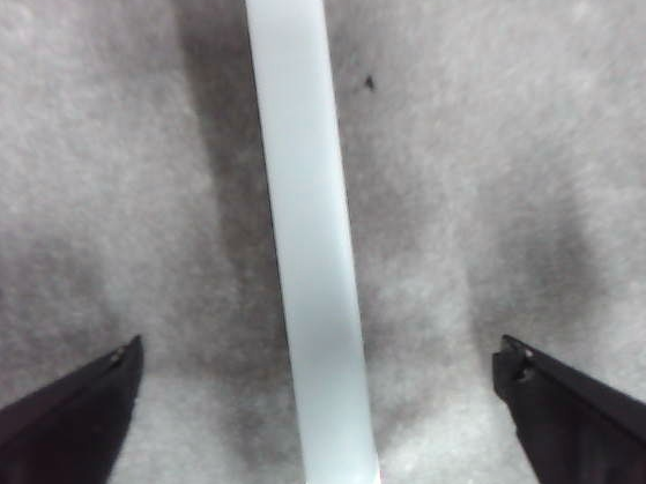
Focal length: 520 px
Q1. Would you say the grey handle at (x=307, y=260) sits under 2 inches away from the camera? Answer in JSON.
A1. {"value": false}

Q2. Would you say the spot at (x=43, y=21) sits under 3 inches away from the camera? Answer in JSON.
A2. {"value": false}

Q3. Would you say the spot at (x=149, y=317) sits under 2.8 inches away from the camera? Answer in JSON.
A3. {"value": false}

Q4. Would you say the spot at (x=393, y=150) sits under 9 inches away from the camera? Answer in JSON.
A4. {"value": true}

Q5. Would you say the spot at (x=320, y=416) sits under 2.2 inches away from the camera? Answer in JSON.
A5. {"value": false}

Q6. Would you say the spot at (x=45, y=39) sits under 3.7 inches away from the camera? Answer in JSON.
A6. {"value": false}

